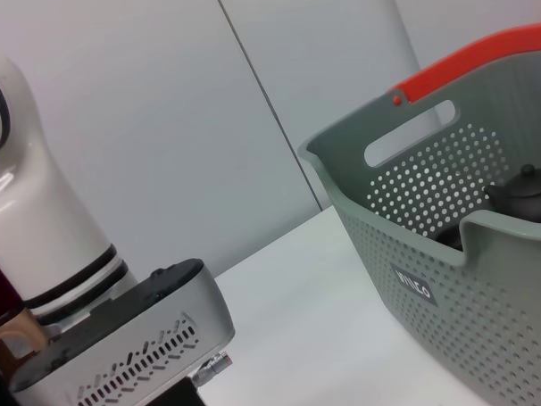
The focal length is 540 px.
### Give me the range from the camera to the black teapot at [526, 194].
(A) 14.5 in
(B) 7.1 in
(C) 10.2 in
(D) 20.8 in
D

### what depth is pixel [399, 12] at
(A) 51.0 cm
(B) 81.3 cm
B

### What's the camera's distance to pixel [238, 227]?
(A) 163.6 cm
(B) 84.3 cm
B

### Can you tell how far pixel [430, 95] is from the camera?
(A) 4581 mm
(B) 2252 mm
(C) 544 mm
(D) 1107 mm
C

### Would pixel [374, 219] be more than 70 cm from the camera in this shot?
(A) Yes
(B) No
B

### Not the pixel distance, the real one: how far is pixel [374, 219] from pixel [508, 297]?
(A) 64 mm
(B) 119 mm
B

